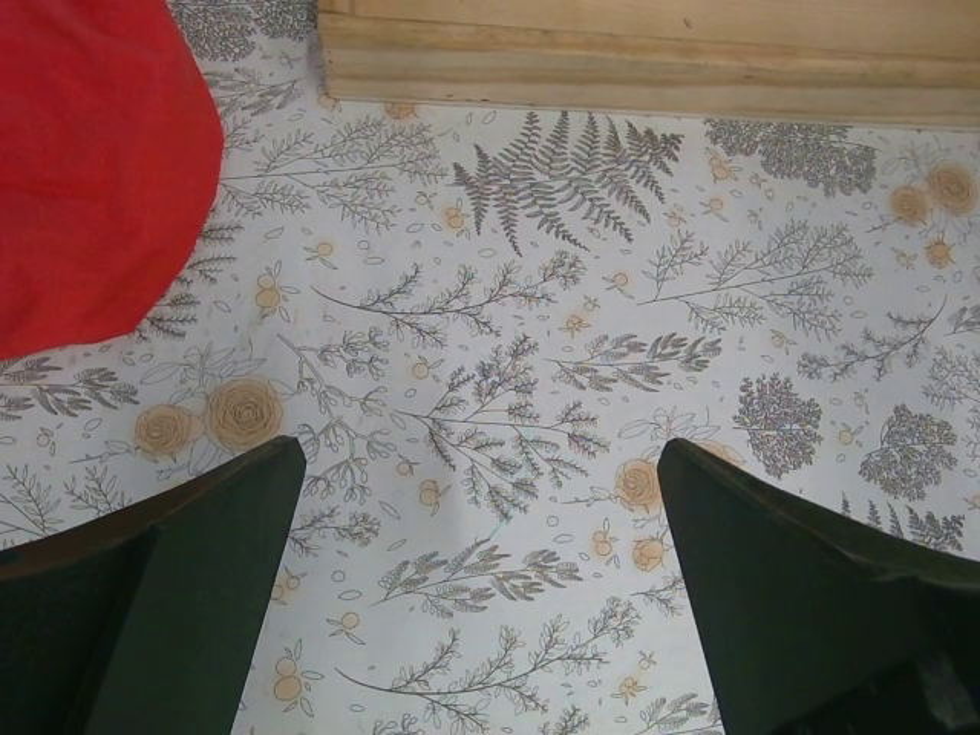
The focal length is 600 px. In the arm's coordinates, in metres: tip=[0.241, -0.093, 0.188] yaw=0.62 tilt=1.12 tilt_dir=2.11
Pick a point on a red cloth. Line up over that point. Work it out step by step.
Red cloth: pixel (111, 126)
Going straight down, the gripper lands at: (434, 486)
Gap right in the picture ≈ -0.173 m
Gap up in the picture ≈ 0.180 m
Picture right, in the arm's axes = (cos(yaw), sin(yaw)) = (cos(0.62), sin(0.62)) = (0.814, 0.581)
Picture up, in the arm's axes = (-sin(yaw), cos(yaw)) = (-0.581, 0.814)
Move = gap right · picture right + gap up · picture up = -0.173 · (0.814, 0.581) + 0.180 · (-0.581, 0.814) = (-0.245, 0.046) m
Goal = tip + move = (0.241, -0.093) + (-0.245, 0.046) = (-0.004, -0.047) m
Length of the move = √((-0.245)² + 0.046²) = 0.249 m
Lined up to begin with (within 0.02 m)? 0.249 ≥ 0.02, so no
